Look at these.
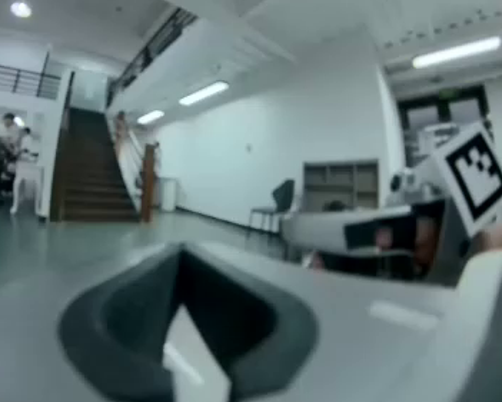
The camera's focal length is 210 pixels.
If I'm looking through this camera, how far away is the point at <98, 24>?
about 13.2 ft
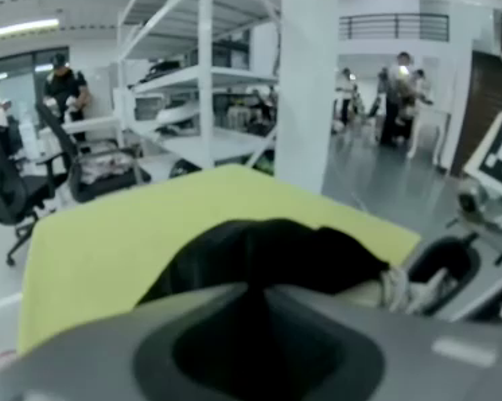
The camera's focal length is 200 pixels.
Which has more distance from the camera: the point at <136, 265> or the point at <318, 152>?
the point at <318, 152>
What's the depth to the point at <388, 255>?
about 1.0 ft
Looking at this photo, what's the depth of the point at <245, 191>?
about 1.7 ft
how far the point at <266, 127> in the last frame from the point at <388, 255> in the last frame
about 5.0 ft
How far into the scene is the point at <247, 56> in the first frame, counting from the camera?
about 9.6 ft
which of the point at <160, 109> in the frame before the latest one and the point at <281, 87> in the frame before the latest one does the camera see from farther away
the point at <160, 109> in the frame before the latest one
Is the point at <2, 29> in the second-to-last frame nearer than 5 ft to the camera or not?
nope
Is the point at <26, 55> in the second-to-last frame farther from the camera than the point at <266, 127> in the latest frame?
yep
